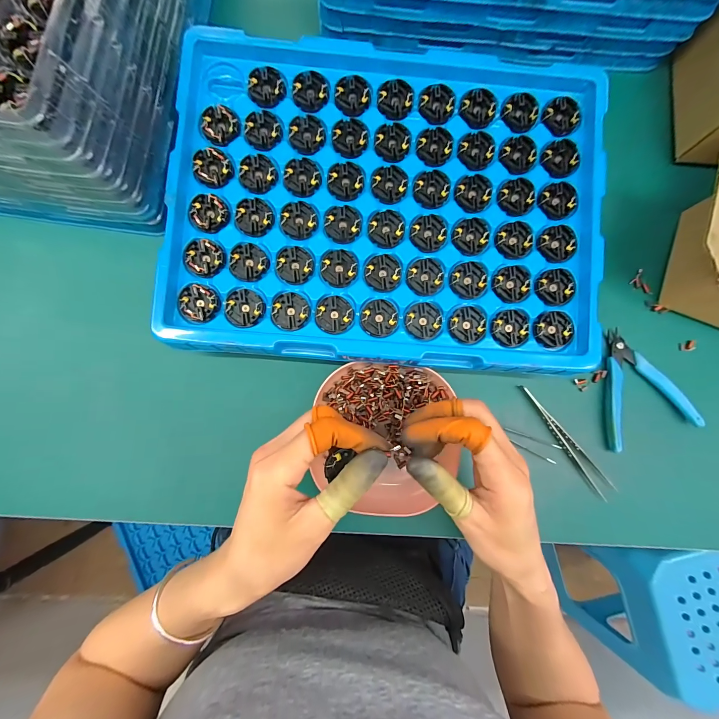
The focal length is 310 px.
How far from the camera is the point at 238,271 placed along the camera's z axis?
262 millimetres

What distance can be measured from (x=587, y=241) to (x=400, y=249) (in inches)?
6.28

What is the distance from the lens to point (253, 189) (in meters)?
0.266

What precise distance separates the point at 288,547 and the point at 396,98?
36.1 centimetres

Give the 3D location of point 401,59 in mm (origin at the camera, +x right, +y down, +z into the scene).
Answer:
(37, -268, 274)

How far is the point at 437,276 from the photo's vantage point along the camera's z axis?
26.6 cm

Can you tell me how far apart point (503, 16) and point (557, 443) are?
0.415 meters

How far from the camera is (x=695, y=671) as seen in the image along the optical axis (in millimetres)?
540

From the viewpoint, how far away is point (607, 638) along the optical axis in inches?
26.99

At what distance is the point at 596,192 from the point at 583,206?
13mm

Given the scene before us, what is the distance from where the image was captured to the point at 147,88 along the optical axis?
0.257 m

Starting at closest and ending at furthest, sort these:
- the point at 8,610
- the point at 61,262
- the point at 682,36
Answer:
the point at 682,36
the point at 61,262
the point at 8,610

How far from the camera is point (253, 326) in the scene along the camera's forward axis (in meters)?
0.258

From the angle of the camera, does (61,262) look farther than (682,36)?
Yes

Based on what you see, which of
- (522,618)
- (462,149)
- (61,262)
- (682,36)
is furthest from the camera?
(61,262)

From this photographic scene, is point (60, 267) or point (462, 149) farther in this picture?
point (60, 267)

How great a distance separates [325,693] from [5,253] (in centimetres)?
60.8

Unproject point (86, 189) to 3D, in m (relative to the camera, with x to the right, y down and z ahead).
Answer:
(-0.217, -0.135, 0.245)

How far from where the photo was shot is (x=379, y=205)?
26.9cm

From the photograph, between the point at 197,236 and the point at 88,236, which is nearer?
the point at 197,236

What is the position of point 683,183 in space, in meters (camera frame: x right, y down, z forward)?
(0.336, -0.182, 0.318)

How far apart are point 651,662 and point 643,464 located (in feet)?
1.772

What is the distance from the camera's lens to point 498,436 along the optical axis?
207 millimetres
